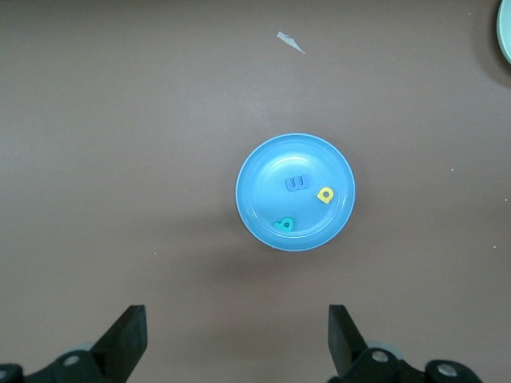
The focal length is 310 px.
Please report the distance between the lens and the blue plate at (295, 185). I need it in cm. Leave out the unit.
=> 52.8
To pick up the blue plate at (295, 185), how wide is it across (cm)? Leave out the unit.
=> 19.9
